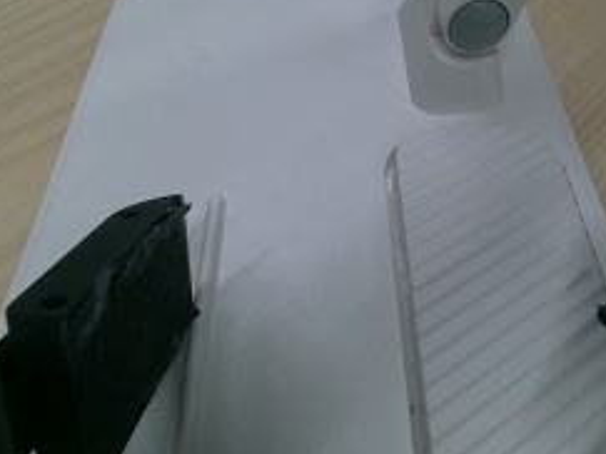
If the hinge were dragged vertically to the bottom of the photo, would the bottom-left quarter contain it?
no

After turning this image 90 degrees to the left, is the hinge in the top or bottom half?
top

